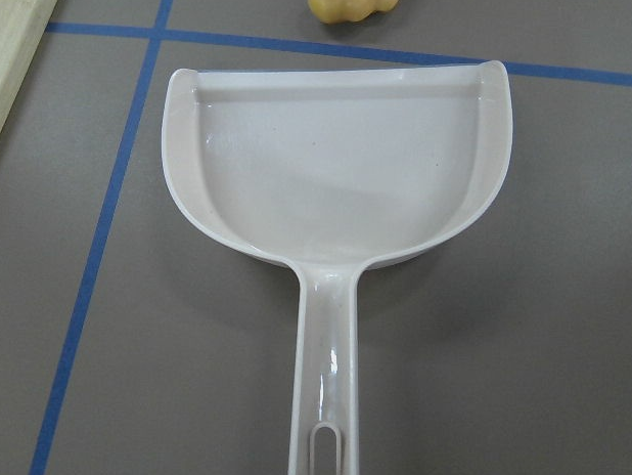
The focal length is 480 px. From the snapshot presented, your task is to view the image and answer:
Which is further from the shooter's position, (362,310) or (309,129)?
(309,129)

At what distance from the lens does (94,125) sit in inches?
14.47

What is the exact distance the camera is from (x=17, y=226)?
34.9 cm

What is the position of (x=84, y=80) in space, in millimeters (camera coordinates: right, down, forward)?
(-184, -125, 380)

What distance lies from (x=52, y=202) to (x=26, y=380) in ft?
0.414

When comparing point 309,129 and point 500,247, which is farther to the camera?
point 309,129

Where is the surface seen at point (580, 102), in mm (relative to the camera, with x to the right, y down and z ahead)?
(191, -97, 342)

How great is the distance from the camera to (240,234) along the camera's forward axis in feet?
1.084

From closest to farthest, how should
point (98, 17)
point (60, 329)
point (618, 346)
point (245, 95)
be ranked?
point (618, 346) → point (60, 329) → point (245, 95) → point (98, 17)

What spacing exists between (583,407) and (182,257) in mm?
275

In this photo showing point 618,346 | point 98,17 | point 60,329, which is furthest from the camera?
point 98,17

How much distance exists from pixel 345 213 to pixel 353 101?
87 mm

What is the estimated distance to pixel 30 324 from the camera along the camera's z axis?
1.076ft

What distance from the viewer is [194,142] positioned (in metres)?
0.352

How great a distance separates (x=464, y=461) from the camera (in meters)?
0.283

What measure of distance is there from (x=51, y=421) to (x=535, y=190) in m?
0.357

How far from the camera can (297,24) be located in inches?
14.97

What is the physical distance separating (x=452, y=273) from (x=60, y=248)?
275mm

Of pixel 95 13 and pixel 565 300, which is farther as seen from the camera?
pixel 95 13

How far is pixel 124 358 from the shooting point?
316mm

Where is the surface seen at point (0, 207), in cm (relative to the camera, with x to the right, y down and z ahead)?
(-23.4, -2.2, 35.4)

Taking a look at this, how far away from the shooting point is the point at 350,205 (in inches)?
13.06

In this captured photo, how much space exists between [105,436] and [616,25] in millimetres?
465
